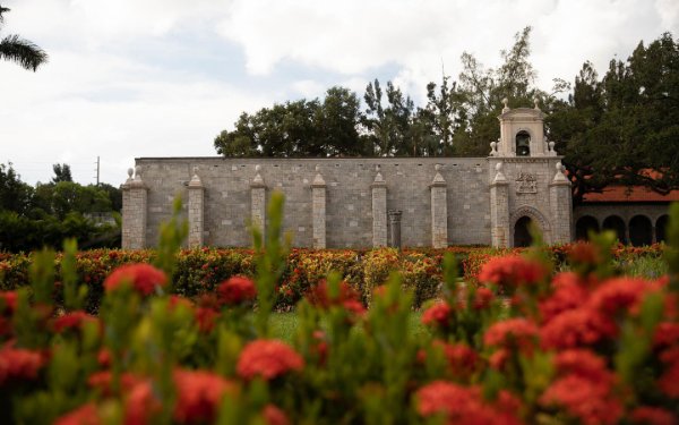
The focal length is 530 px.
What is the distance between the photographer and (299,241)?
26922 millimetres

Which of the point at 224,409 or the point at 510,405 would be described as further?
the point at 510,405

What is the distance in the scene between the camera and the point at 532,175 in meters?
27.4

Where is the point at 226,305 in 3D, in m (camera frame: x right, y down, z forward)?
(-0.67, 0.55, 3.18)

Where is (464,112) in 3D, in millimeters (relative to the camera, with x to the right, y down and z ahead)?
(9371, -7463, 39844)

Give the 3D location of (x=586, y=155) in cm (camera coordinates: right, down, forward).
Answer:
(1405, -321, 3020)

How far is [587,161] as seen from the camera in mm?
31125

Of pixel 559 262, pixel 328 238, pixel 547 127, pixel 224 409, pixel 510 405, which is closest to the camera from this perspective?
pixel 224 409

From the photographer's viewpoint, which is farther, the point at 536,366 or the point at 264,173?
the point at 264,173

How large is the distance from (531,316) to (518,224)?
94.9 feet

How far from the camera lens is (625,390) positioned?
5.90 feet

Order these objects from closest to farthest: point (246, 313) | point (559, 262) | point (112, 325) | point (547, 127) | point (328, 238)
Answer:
point (112, 325)
point (246, 313)
point (559, 262)
point (328, 238)
point (547, 127)

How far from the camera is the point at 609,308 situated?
2.03m

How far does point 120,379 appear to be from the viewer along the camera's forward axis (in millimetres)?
1903

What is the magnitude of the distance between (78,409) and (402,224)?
25818mm

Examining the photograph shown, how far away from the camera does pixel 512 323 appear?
2.37 metres

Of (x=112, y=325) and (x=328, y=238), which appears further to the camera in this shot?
(x=328, y=238)

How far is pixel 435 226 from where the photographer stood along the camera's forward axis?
87.8 feet

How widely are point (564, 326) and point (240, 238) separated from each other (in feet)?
82.4

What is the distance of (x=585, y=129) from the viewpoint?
33.0 m

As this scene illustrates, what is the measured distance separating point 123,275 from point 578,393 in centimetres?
188

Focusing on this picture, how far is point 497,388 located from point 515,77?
3916 cm

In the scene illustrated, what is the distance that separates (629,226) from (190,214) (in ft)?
89.4
